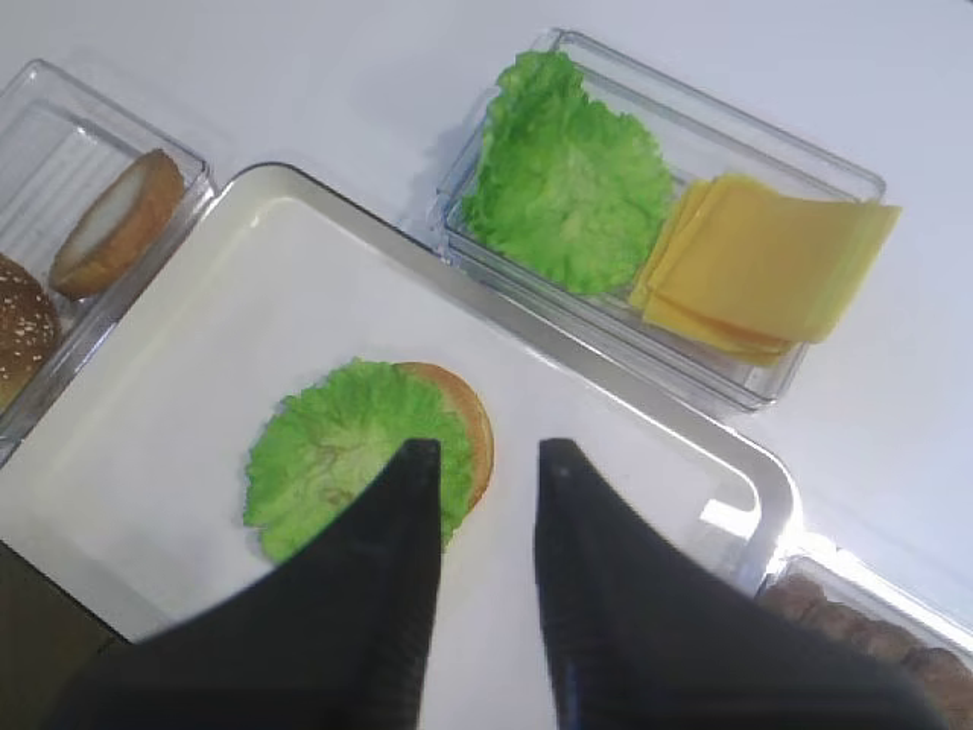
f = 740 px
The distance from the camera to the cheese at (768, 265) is 38.0 centimeters.
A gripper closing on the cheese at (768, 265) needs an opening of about 9.5 centimeters.
